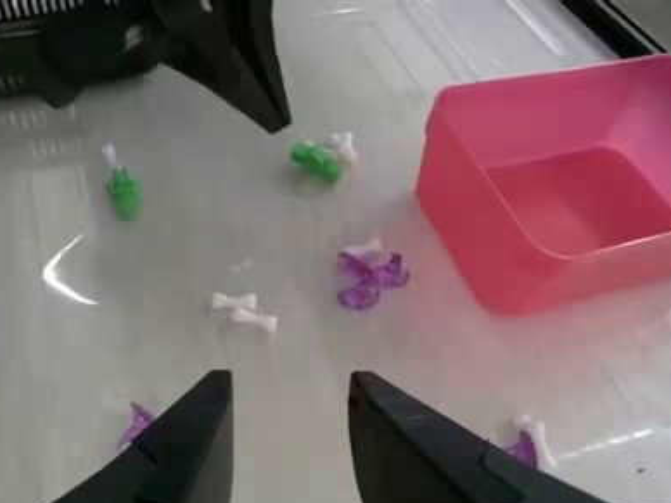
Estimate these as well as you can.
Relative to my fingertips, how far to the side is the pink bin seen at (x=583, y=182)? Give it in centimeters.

Right by 21.2 centimetres.

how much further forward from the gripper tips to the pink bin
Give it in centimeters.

28.7 centimetres.

